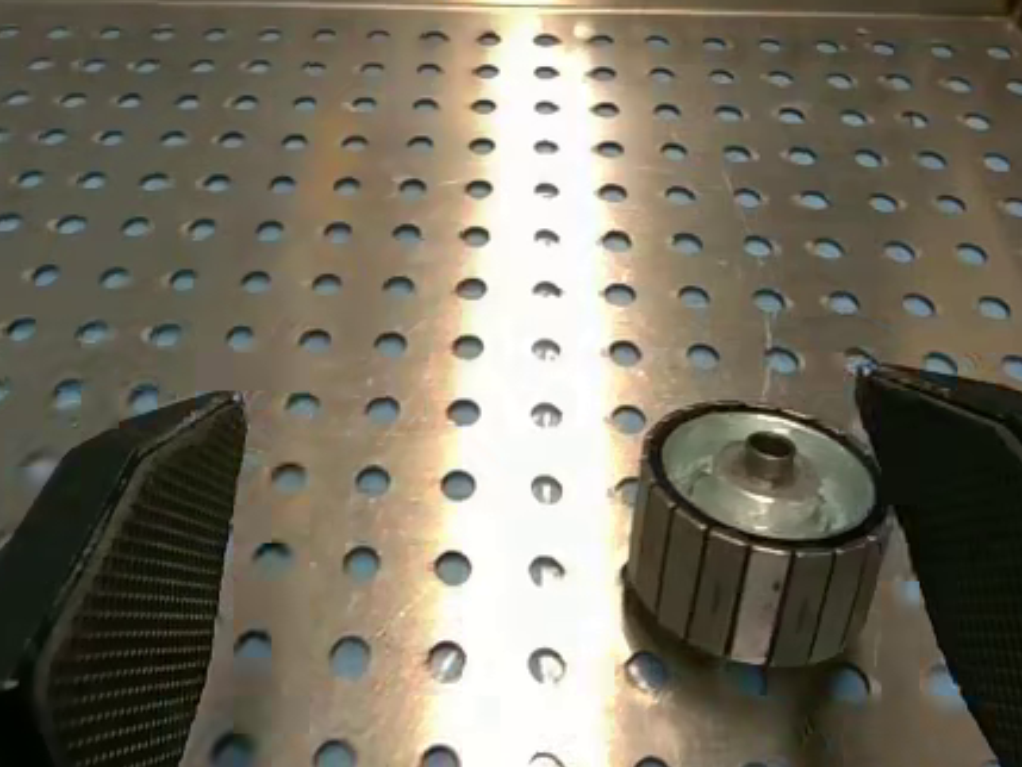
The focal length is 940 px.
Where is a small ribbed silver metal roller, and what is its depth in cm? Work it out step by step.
Position in the image: (761, 525)
Opposite edges: (739, 661), (777, 411)
Size in the image = sqrt((777 - 739)**2 + (661 - 411)**2) = 253 px
Real size ~ 3.9 cm
Distance from the camera = focal length * real size / size in the image = 940 * 3.9 / 253 = 14.5 cm
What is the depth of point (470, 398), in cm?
18.5
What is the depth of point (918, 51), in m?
0.257
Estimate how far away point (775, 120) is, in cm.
23.8
